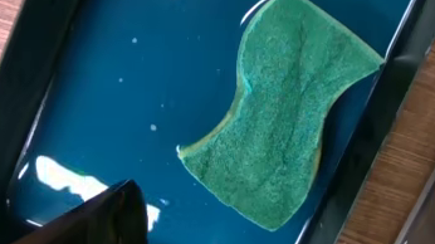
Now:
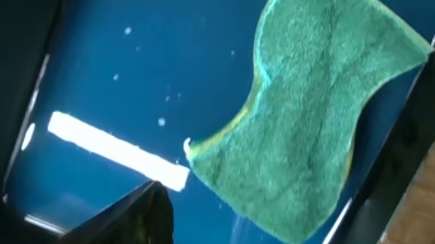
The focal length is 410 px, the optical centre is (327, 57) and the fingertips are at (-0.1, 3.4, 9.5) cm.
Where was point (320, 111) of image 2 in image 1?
[292, 113]
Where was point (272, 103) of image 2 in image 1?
[252, 107]
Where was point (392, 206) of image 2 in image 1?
[354, 193]
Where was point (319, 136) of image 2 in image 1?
[292, 134]
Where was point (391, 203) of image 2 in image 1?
[353, 190]
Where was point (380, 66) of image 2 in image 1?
[341, 74]
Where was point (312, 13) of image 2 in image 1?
[285, 31]
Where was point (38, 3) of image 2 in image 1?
[52, 26]
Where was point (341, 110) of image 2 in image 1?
[310, 112]
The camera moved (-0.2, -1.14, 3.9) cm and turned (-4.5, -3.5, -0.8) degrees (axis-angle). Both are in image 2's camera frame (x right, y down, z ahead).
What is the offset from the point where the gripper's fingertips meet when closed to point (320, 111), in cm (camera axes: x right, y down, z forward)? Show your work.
Match in image 1: (292, 113)
Lens distortion: small
Corrected for the turn = (292, 113) rotated by (4.5, 3.5, 0.8) degrees = (317, 80)
Parallax in y = 80 - 111 = -31 px
Pixels from centre = 80 - 57 = 23 px
Depth = (focal length × move down - pixels from centre × move ahead) / parallax = (410 × (-1.14) - 23 × 3.9) / (-31) = (-467.4 - 89.7) / (-31) = -557.1 / (-31) = 18.0 cm
Right of the camera = (x - centre x) × depth / focal length = (320 - 327) × 18.0 / 410 = -0.3 cm
Down from the camera = (y - centre y) × depth / focal length = (111 - 57) × 18.0 / 410 = 2.4 cm
Offset = (right, down, depth) - fingertips = (-0.3, 2.4, 18.0) - (-0.1, 3.4, 9.5) = (-0.2, -1.0, 8.5) cm
If I closed now, would that point be between the fingertips? no
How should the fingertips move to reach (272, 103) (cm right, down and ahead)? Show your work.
Match in image 1: (252, 107)
Lens distortion: small
Corrected for the turn = (252, 107) rotated by (4.5, 3.5, 0.8) degrees = (278, 73)
Parallax in y = 73 - 103 = -30 px
Pixels from centre = 73 - 57 = 16 px
Depth = (focal length × move down - pixels from centre × move ahead) / parallax = (410 × (-1.14) - 16 × 3.9) / (-30) = (-467.4 - 62.4) / (-30) = -529.8 / (-30) = 17.7 cm
Right of the camera = (x - centre x) × depth / focal length = (272 - 327) × 17.7 / 410 = -2.4 cm
Down from the camera = (y - centre y) × depth / focal length = (103 - 57) × 17.7 / 410 = 2.0 cm
Offset = (right, down, depth) - fingertips = (-2.4, 2.0, 17.7) - (-0.1, 3.4, 9.5) = (-2.3, -1.4, 8.2) cm
If I closed now, would that point be between the fingertips? no
